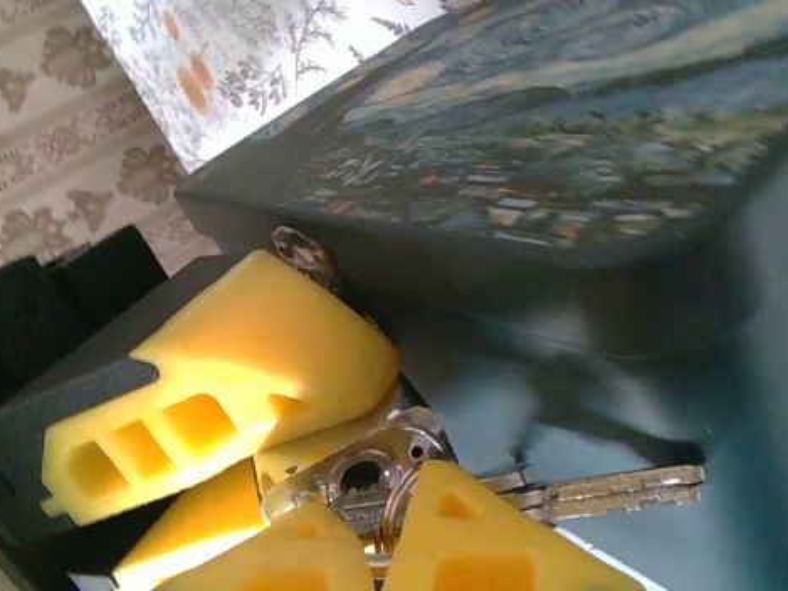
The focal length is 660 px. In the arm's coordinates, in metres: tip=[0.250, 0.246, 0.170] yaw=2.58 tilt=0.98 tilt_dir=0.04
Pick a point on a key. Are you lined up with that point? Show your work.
Key: at (614, 492)
Going straight down, the gripper lands at: (520, 396)
Offset right in the picture ≈ 0.019 m
Offset up in the picture ≈ 0.003 m
Picture right, in the arm's axes = (cos(yaw), sin(yaw)) = (cos(2.58), sin(2.58)) = (-0.846, 0.533)
Picture up, in the arm's axes = (-sin(yaw), cos(yaw)) = (-0.533, -0.846)
Move = offset right · picture right + offset up · picture up = 0.019 · (-0.846, 0.533) + 0.003 · (-0.533, -0.846) = (-0.018, 0.008) m
Goal = tip + move = (0.250, 0.246) + (-0.018, 0.008) = (0.232, 0.254) m
Distance to move = √((-0.018)² + 0.008²) = 0.01970 m
Lined up (within 0.02 m)? 0.01970 < 0.02, so yes
